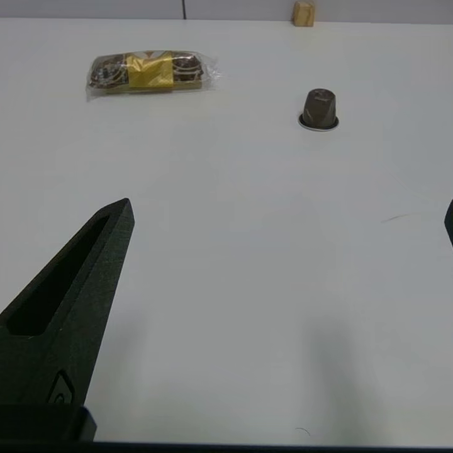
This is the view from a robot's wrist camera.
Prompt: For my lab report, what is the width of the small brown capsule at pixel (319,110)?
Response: about 2.8 centimeters

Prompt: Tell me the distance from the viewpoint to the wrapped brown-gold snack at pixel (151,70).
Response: about 38.2 centimeters

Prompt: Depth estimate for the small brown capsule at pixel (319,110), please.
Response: about 34.3 centimeters

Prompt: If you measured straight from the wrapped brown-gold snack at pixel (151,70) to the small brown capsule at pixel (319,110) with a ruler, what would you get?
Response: about 16.4 centimeters

